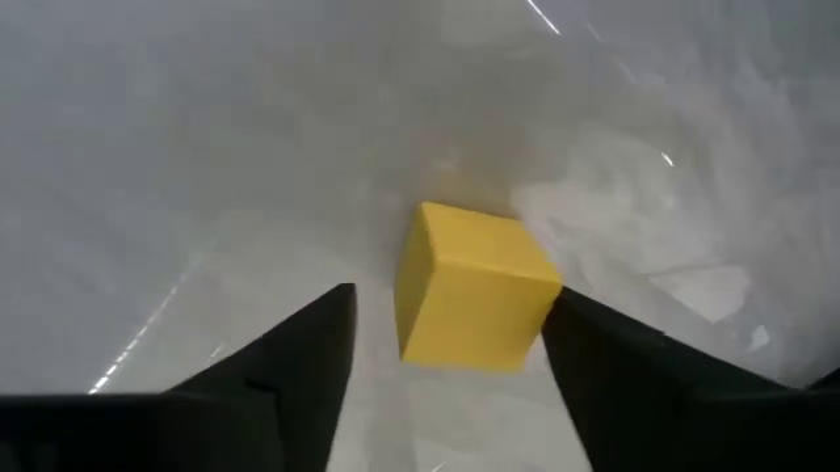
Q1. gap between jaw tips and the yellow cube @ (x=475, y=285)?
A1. 2.3 cm

